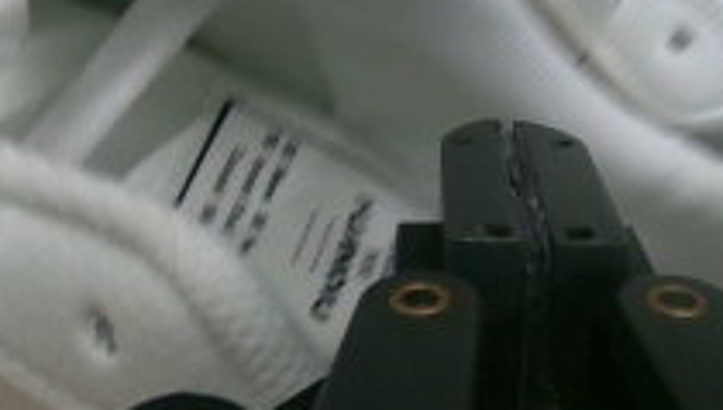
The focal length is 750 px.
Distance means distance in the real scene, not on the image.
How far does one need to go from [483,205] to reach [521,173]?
0.041 ft

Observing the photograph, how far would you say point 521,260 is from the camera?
0.270 ft

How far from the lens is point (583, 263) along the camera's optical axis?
0.266 feet

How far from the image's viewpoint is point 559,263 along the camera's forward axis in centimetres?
8.1

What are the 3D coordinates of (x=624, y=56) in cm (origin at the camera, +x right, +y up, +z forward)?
(5.2, 2.9, 14.1)

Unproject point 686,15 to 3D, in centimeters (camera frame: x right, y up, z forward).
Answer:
(6.1, 3.6, 13.3)

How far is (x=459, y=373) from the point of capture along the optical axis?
6.6 centimetres

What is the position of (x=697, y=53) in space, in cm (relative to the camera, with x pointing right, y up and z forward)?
(6.3, 2.9, 13.3)

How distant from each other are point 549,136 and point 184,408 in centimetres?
6.8

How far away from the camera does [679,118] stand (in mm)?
138

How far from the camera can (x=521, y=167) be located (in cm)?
10.2

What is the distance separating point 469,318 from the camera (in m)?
0.073

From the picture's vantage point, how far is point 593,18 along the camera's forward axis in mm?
142

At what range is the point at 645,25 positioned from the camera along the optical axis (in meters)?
0.136
